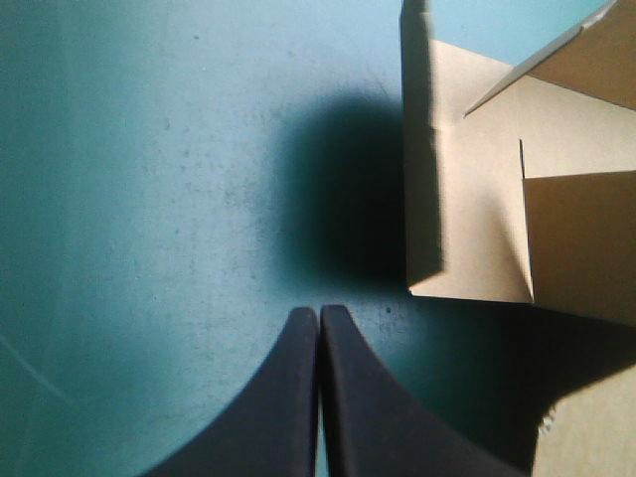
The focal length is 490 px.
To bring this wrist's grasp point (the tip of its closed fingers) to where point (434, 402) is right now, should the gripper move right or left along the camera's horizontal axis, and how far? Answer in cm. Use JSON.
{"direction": "right", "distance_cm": 8.1}

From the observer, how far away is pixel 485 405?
1.159 feet

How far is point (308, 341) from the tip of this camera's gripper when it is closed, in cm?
2.4

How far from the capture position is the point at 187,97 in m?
0.318

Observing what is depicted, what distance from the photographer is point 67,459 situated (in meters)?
0.252

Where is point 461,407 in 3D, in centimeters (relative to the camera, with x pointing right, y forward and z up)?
(10.3, 34.6, -13.6)

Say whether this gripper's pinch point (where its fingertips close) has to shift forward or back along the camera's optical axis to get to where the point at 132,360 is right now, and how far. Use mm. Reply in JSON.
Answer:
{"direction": "forward", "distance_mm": 154}

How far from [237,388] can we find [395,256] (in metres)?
0.140

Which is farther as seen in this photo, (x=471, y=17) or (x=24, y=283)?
(x=471, y=17)

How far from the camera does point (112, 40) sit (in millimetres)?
309

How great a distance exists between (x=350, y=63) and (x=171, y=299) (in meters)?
0.215

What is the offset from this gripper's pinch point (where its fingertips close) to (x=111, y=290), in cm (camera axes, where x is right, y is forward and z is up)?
(-11.5, 15.8, -1.2)

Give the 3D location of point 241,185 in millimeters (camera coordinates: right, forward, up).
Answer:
(-47, 321, 19)

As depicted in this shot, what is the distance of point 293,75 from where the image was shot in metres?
0.352

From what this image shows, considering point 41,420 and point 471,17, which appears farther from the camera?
point 471,17

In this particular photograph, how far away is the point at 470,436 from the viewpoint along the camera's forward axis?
0.343m

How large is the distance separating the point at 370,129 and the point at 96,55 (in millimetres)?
189

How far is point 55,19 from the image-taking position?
30.0cm

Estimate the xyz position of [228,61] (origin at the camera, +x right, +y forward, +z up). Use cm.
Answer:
(-5.8, 33.5, 10.4)

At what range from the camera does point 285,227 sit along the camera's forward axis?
32.6 centimetres

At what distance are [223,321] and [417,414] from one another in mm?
239

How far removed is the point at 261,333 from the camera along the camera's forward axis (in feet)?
1.008

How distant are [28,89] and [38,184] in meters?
0.057

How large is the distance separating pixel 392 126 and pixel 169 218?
18.0 centimetres

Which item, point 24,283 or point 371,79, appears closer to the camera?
point 24,283
